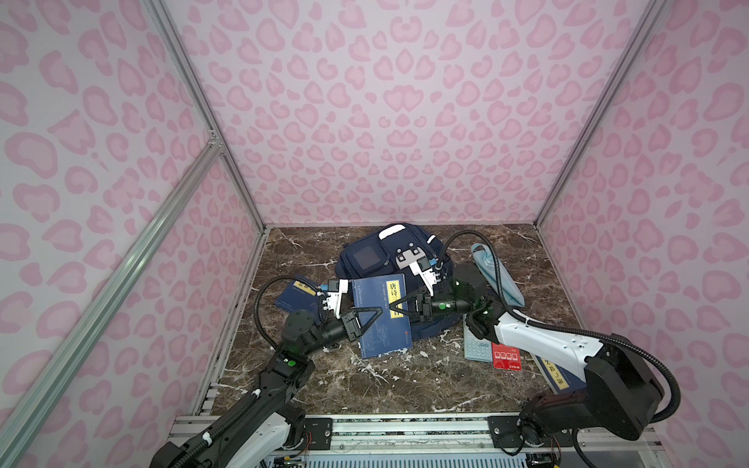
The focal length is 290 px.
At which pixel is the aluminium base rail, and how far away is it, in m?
(470, 432), 0.763 m
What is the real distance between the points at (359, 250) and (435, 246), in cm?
28.6
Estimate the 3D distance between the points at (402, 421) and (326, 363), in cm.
26.7
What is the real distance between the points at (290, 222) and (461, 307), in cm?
87.6
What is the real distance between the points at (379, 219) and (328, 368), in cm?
63.8
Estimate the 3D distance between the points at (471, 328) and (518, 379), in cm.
33.8
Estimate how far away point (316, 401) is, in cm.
80.4
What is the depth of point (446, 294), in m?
0.69
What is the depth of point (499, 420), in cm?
76.7
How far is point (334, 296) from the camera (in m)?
0.68
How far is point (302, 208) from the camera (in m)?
1.21
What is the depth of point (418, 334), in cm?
87.1
